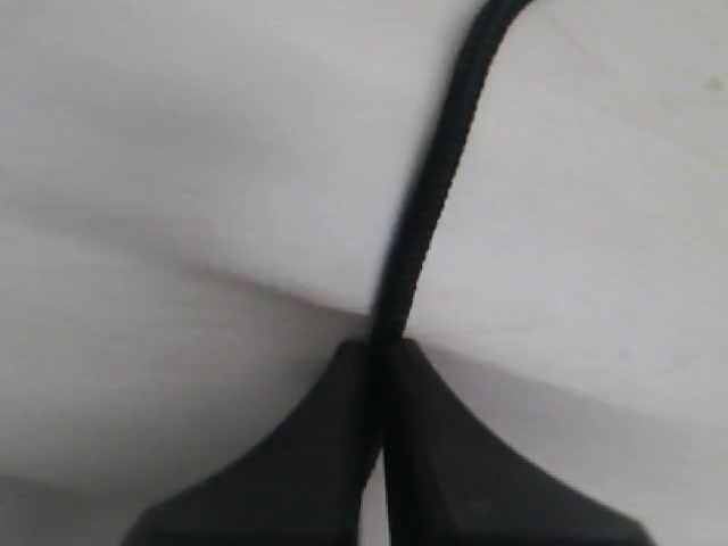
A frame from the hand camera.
Measure the surface at (x=362, y=195) to the surface at (x=180, y=211), straight line.
=> My estimate is 0.037 metres.
Which lies at a shorter distance from the camera: the surface at (x=418, y=415) or the surface at (x=324, y=156)?
=> Should be the surface at (x=418, y=415).
camera to the surface at (x=180, y=211) distance pls
=> The depth is 0.110 metres.
Find the distance between the surface at (x=115, y=113) and the camera.
=> The surface at (x=115, y=113) sits about 0.104 metres away.
